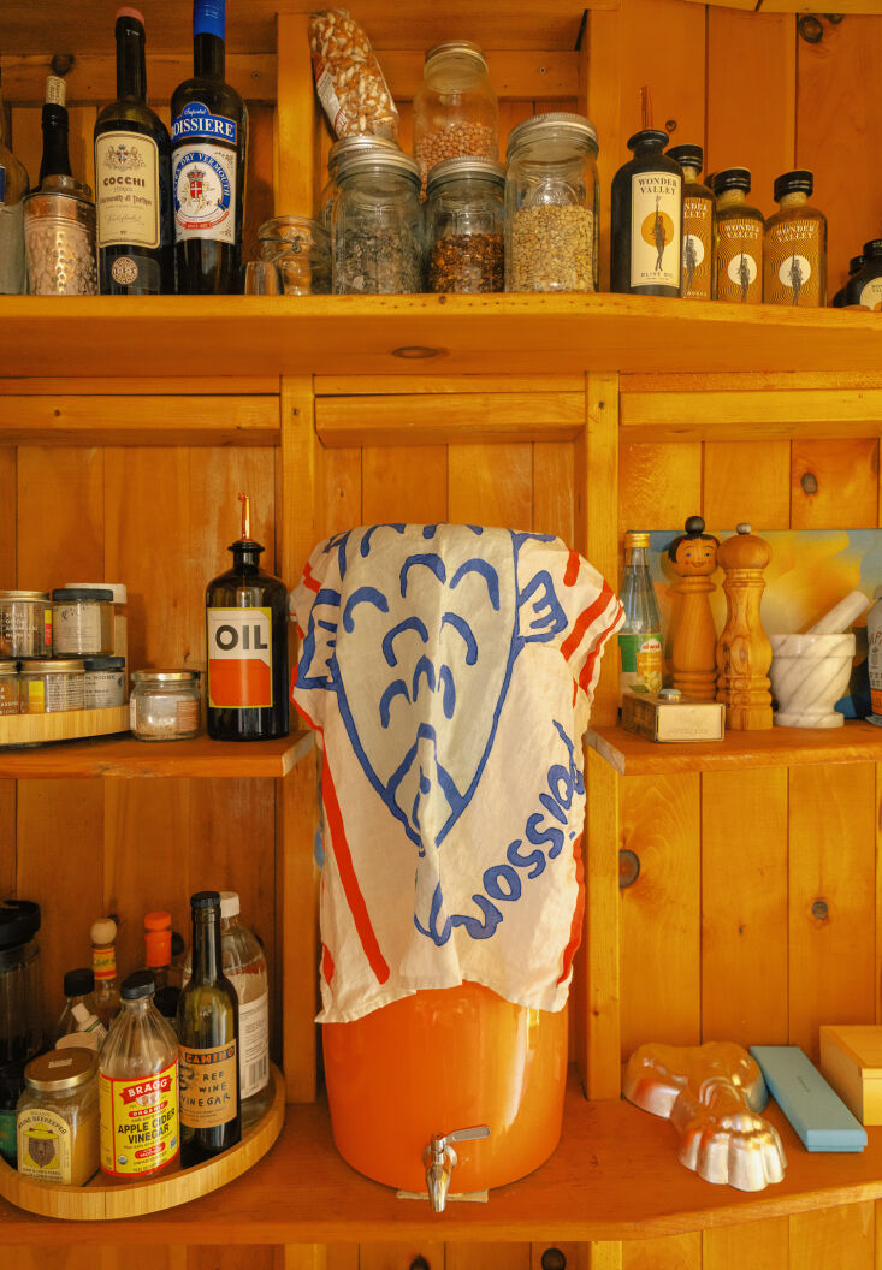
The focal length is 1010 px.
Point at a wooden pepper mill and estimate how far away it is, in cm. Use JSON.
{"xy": [745, 634], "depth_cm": 112.2}
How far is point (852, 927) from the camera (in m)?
1.253
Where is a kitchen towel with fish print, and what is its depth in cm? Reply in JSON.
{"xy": [448, 757], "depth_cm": 94.0}
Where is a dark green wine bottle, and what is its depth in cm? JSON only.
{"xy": [207, 1043], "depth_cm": 99.8}
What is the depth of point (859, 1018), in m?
1.252
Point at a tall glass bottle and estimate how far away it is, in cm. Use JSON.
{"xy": [134, 179], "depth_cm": 97.5}
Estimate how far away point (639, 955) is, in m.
1.236
